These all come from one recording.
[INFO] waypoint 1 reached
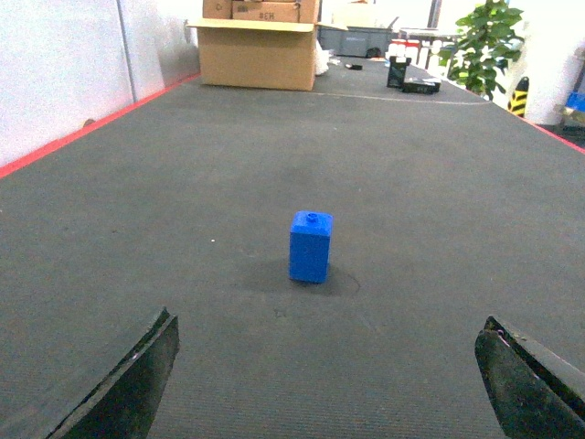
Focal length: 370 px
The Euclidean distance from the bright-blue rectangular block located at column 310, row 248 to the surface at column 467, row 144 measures 73 centimetres.
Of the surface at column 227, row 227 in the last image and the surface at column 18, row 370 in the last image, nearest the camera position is the surface at column 18, row 370 in the last image.
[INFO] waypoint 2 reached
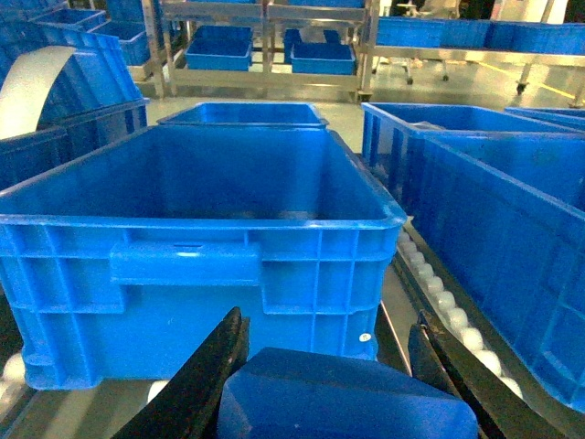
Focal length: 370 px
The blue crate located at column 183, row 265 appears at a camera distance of 25 centimetres.
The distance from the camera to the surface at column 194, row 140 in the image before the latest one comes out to 89 centimetres.
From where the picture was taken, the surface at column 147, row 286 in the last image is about 28 centimetres away.
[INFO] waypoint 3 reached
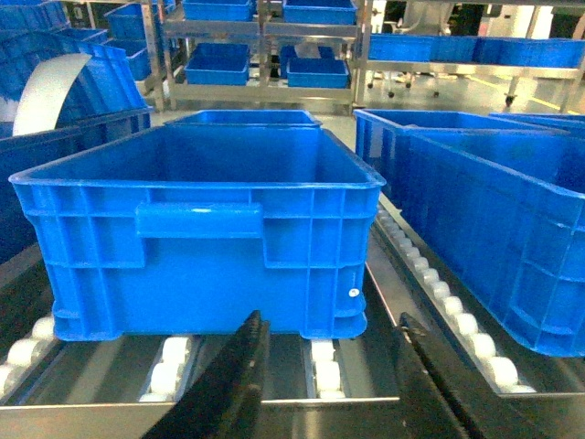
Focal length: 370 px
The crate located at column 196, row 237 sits 32 centimetres from the camera.
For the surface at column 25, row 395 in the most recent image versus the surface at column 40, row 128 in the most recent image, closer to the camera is the surface at column 25, row 395 in the most recent image.
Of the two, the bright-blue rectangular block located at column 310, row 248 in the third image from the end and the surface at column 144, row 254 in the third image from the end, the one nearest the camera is the bright-blue rectangular block located at column 310, row 248 in the third image from the end.
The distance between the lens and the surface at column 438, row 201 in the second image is 56 centimetres.
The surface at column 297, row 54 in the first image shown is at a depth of 142 centimetres.
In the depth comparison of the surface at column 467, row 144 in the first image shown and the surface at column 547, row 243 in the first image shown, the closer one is the surface at column 547, row 243 in the first image shown.
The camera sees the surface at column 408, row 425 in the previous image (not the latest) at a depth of 6 centimetres.
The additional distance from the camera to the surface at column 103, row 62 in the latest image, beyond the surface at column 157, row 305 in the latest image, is 51 centimetres.
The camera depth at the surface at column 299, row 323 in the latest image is 37 centimetres.
